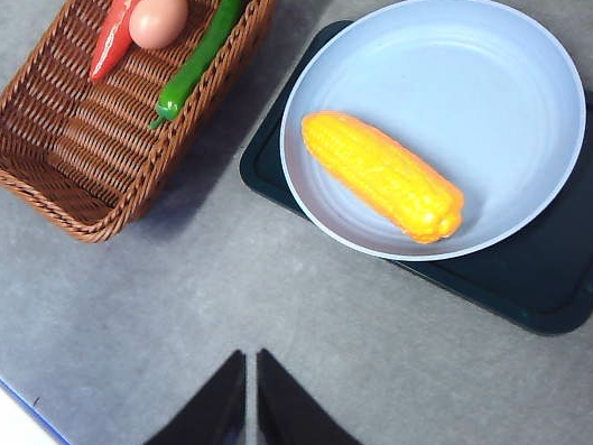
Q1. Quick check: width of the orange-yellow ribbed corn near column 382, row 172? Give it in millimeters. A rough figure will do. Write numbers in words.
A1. Forty-three millimetres

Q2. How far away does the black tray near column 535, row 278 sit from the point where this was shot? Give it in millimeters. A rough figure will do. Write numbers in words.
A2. Three hundred twenty-two millimetres

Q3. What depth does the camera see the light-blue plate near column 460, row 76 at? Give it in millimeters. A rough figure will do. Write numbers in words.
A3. Three hundred seventy-four millimetres

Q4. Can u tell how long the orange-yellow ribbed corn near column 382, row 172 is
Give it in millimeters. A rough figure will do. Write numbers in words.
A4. One hundred thirty-two millimetres

